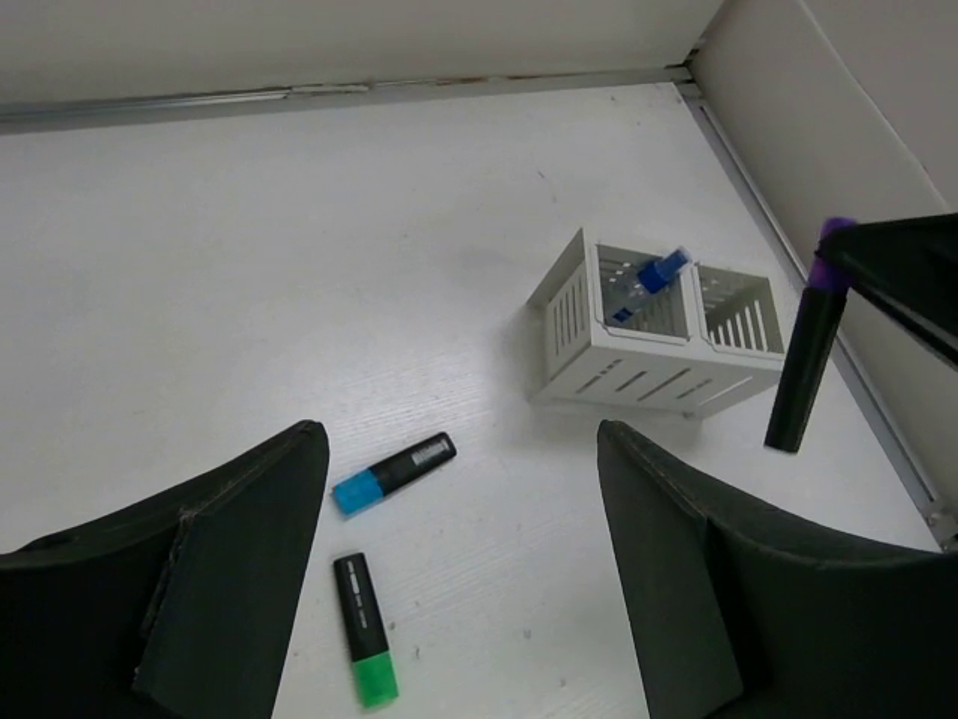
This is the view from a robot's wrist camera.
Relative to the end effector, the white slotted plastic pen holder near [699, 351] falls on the right.
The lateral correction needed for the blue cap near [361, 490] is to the left.
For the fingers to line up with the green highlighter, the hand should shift 70mm to the left.
